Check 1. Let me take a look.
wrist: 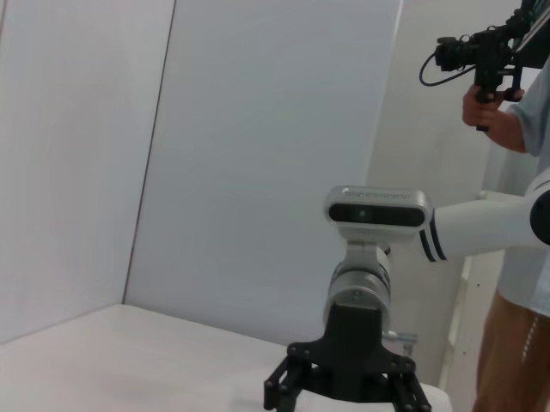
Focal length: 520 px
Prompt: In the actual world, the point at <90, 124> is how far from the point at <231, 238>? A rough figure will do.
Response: 32 cm

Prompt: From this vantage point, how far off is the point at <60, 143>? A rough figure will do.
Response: 69 cm

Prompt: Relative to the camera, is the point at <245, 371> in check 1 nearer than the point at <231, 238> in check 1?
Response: Yes

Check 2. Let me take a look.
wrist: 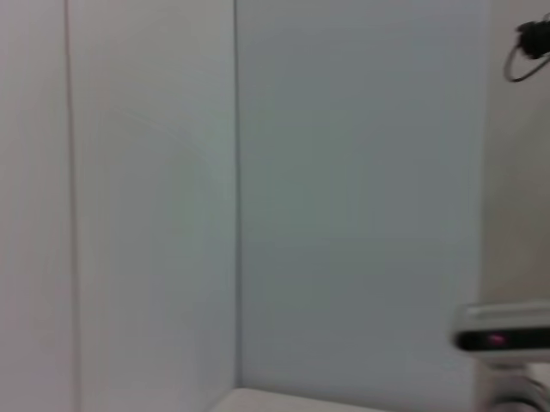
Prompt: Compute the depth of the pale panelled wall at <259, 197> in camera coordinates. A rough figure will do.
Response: 88 cm

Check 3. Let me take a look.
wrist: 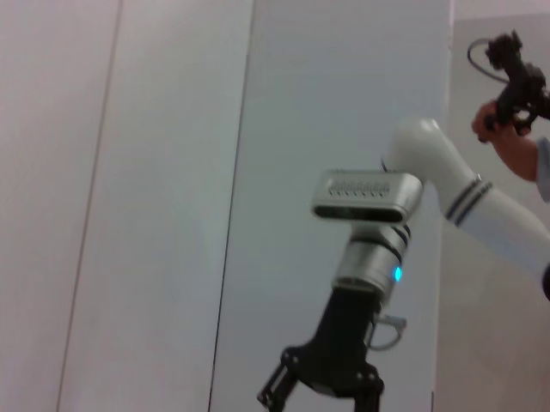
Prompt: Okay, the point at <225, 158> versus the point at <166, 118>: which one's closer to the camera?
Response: The point at <166, 118>

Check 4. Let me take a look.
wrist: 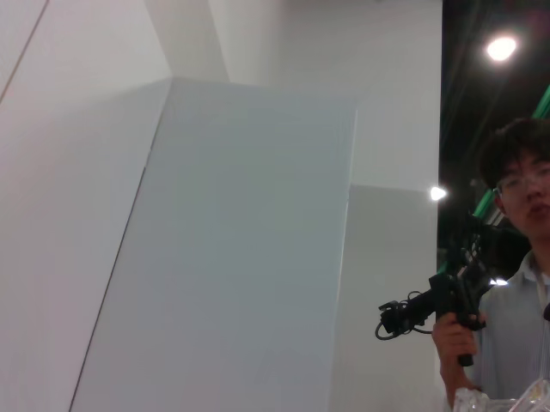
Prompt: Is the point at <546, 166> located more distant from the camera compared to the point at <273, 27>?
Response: No

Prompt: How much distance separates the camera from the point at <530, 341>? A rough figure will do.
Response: 103 cm

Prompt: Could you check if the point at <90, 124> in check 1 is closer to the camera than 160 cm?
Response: Yes

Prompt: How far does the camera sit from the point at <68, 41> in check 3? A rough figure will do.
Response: 59 cm

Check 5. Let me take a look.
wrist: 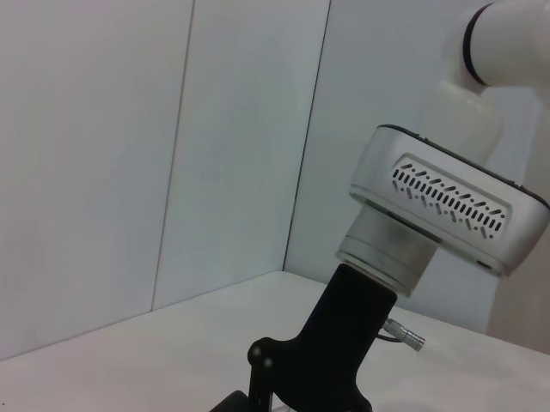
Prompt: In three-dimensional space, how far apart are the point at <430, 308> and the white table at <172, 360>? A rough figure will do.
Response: 54 cm

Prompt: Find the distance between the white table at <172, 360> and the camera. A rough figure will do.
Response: 60 cm

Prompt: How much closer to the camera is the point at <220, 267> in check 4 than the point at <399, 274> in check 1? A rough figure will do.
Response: 103 cm

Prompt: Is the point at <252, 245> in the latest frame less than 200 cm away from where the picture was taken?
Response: Yes

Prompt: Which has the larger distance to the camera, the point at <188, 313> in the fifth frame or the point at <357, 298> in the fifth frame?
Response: The point at <188, 313> in the fifth frame

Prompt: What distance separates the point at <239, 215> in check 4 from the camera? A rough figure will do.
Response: 96 cm

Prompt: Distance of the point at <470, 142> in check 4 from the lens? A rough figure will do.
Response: 462 cm

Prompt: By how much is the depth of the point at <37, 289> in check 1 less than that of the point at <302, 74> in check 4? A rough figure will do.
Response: 163 cm

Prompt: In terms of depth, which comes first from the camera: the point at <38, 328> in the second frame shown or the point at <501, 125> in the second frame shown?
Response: The point at <38, 328> in the second frame shown

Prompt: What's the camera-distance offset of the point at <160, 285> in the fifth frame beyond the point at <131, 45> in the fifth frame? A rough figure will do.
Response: 14 cm

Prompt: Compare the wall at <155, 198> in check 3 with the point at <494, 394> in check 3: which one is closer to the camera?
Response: The wall at <155, 198> in check 3

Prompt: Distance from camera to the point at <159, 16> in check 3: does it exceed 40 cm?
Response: Yes

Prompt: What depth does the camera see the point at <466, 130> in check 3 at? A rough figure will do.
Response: 192 cm

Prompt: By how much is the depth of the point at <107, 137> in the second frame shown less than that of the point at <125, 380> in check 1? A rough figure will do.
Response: 9 cm

